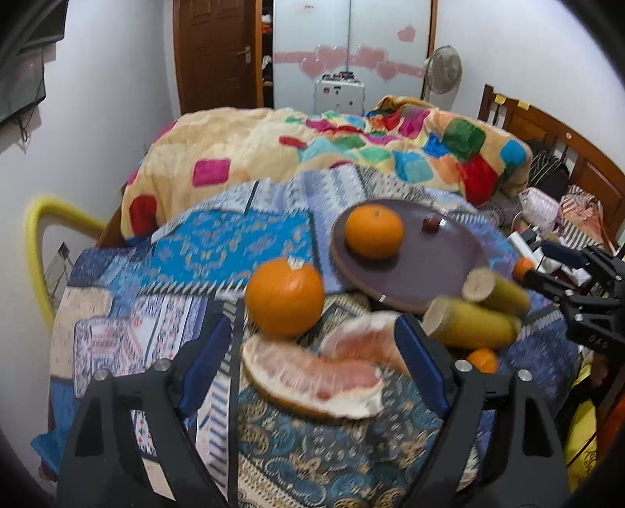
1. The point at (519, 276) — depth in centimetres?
~22.7 cm
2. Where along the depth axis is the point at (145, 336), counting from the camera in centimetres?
~18.3 cm
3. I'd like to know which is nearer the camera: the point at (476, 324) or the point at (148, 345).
The point at (476, 324)
